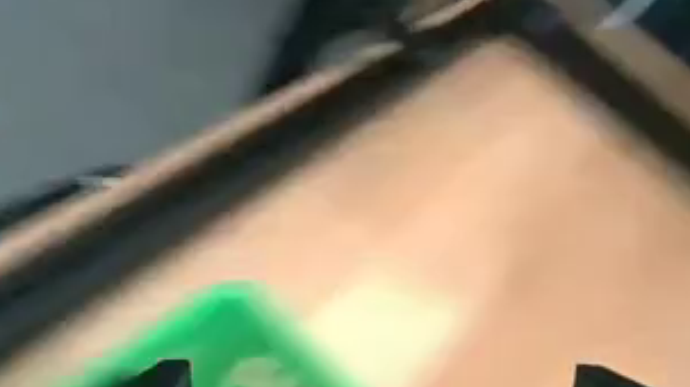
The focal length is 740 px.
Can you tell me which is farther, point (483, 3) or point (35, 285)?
point (483, 3)

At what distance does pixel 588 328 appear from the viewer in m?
0.353

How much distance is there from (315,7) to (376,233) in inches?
5.73

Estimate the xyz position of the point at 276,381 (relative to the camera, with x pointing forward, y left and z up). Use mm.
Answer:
(191, 18, -50)

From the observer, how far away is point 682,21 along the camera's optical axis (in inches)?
34.85

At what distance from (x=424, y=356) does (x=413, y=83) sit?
183mm

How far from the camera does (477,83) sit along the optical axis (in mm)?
469

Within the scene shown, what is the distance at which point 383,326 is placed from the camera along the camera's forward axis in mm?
290

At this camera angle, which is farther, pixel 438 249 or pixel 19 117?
pixel 19 117

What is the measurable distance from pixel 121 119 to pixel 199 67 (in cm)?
30.3

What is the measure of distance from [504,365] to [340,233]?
8.8 centimetres

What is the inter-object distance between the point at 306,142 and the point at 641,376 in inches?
7.55

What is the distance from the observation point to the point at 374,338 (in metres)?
0.284

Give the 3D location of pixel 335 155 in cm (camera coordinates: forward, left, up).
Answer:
(35.1, 0.5, 1.7)

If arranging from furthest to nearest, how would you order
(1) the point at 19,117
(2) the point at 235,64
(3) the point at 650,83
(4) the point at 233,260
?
(2) the point at 235,64 > (1) the point at 19,117 > (3) the point at 650,83 > (4) the point at 233,260

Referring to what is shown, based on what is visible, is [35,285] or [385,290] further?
[385,290]

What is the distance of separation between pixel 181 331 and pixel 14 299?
0.061m

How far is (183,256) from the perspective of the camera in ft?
0.872

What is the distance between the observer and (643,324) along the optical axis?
0.378 metres

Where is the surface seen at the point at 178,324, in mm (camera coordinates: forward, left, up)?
(177, 41, -32)

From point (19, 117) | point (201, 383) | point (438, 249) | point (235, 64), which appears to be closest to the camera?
point (201, 383)

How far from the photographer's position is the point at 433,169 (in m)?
0.381

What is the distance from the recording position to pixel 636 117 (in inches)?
20.60
